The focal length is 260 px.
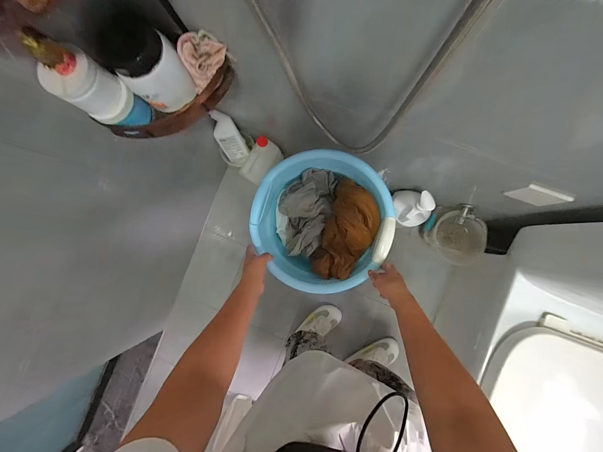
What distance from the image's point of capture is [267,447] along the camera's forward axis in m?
0.462

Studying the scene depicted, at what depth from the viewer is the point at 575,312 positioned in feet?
2.265

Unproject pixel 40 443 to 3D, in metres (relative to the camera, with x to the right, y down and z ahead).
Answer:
(-0.868, 0.725, 0.863)

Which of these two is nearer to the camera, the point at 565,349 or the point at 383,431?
the point at 383,431

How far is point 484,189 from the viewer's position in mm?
821

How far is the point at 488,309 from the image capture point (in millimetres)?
692

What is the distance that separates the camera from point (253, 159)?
2.952 feet

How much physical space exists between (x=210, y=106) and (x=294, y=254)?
15.52 inches

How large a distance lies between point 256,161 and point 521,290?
0.933 m

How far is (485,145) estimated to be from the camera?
0.785m

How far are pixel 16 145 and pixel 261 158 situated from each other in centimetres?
60.1

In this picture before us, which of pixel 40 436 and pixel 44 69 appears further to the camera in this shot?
pixel 40 436

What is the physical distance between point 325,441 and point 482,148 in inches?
34.39

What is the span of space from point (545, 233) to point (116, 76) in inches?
41.56

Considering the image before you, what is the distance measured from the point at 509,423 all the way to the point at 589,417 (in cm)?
20.5

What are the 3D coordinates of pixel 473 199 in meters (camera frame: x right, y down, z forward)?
(0.562, -0.088, 0.847)

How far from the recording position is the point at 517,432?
0.815m

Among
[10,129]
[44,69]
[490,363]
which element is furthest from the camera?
[490,363]

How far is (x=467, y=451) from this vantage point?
10.62 inches

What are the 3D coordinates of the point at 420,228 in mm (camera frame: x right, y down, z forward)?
(472, 9, 1031)

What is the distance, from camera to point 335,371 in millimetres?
581

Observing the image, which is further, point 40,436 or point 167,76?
point 40,436

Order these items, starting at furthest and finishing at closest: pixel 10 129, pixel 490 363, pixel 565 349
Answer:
pixel 565 349
pixel 490 363
pixel 10 129
